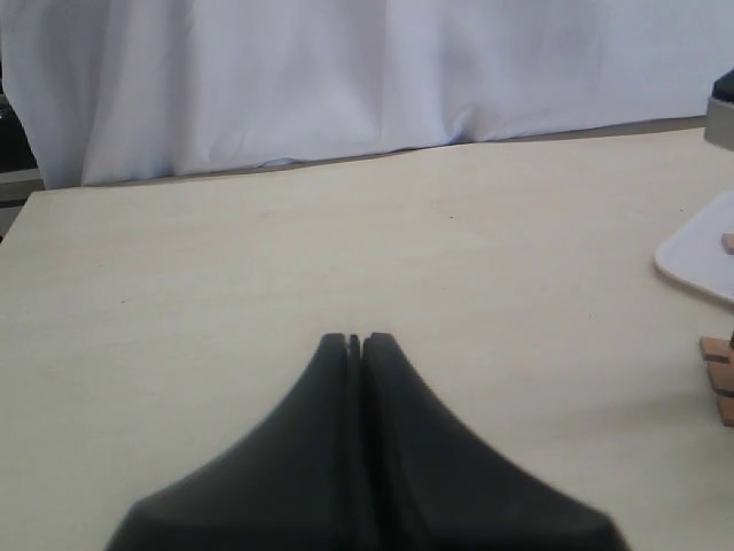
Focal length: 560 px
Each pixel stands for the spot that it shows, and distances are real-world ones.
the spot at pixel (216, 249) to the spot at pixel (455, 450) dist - 18.9 inches
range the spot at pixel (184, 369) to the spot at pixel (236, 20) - 14.6 inches
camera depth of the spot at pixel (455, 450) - 2.9 inches
